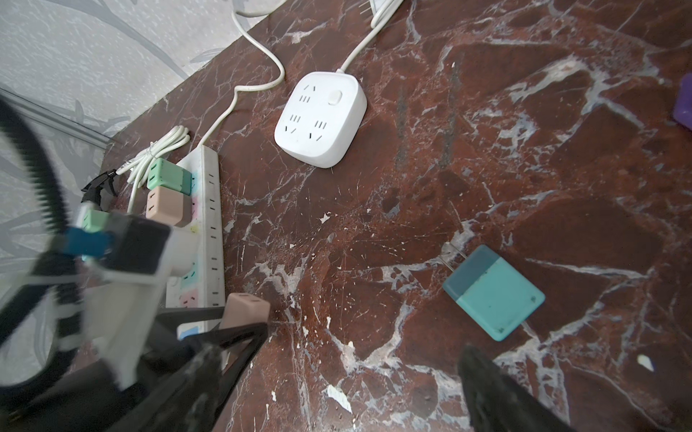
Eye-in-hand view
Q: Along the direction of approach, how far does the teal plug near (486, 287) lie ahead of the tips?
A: The teal plug near (486, 287) is 6.3 centimeters ahead.
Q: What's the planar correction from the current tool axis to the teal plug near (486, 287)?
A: Go 10.1 centimeters to the right and 2.4 centimeters down.
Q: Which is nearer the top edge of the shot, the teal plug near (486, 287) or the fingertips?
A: The teal plug near (486, 287) is nearer the top of the shot than the fingertips.
